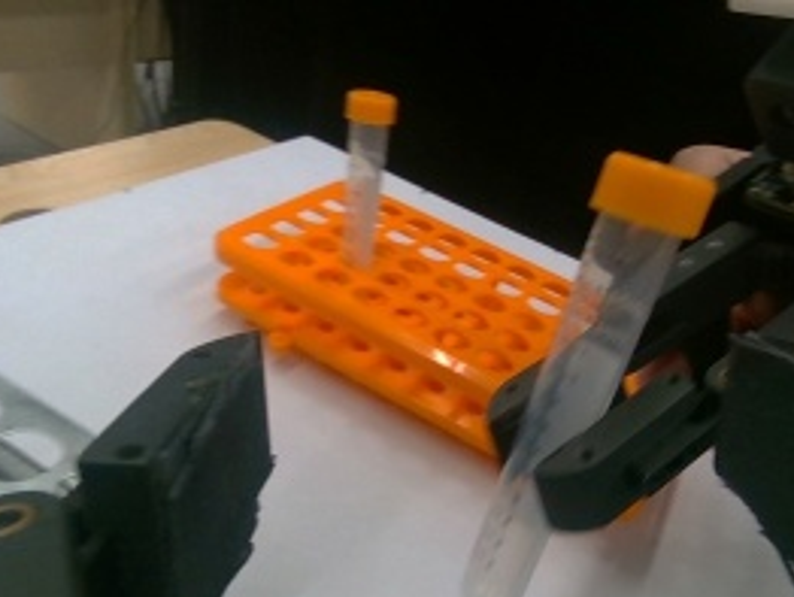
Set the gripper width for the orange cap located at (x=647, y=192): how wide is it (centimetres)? 1.1
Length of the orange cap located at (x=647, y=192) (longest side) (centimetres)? 2.0
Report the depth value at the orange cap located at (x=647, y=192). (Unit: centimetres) 11.9
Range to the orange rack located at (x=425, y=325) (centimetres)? 30.9
